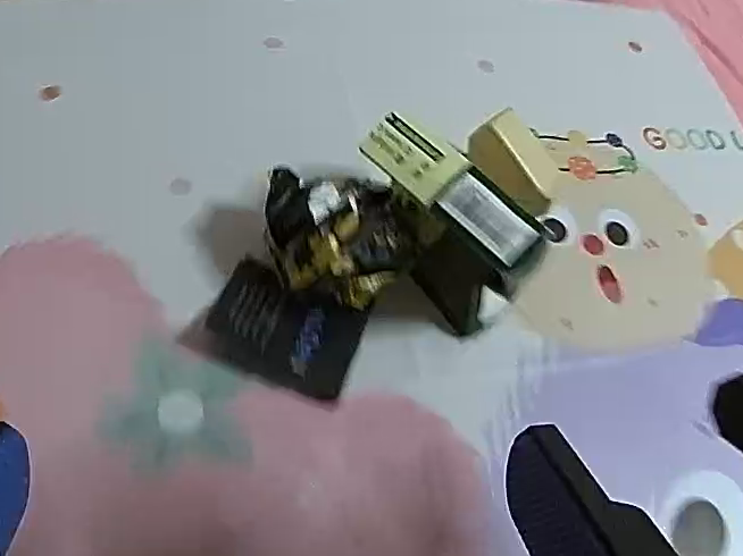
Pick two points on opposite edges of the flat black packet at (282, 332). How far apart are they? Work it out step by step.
Real size ≈ 7.7 cm
Opposite edges: (216, 298), (348, 366)
Size in the image = √((348 − 216)² + (366 − 298)²) = 148 px
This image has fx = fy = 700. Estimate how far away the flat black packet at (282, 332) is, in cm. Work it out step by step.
Distance = focal length × real size ÷ size in the image = 700 × 7.7 ÷ 148 = 36.4 cm
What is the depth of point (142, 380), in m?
0.336
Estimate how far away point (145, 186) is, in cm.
40.3
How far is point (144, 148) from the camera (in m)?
0.419
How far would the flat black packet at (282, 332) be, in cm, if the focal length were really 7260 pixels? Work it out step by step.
Distance = focal length × real size ÷ size in the image = 7260 × 7.7 ÷ 148 = 377.7 cm
